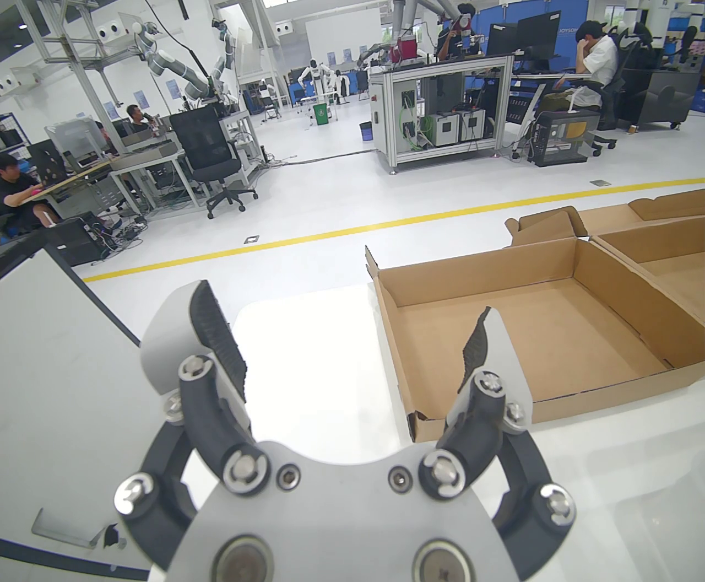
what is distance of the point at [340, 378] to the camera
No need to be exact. 1 foot
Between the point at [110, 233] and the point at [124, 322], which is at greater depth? the point at [110, 233]
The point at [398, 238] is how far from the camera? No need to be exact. 6 feet
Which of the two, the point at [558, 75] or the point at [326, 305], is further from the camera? the point at [558, 75]
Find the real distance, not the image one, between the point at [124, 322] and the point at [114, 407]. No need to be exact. 6 feet
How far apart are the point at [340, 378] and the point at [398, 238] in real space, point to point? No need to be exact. 6 feet
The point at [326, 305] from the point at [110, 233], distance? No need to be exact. 12 feet
